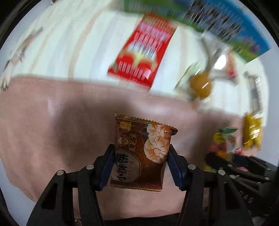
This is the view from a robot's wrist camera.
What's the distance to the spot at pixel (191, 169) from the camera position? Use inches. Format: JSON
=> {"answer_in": 2.7}
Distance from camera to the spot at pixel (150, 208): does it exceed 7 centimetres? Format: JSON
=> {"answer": true}
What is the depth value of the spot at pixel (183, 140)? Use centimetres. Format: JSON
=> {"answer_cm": 14.1}
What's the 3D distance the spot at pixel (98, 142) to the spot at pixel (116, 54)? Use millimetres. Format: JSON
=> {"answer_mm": 120}
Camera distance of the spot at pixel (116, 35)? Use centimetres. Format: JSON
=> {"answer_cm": 12.4}
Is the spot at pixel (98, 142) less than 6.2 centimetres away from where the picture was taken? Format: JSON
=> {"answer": false}
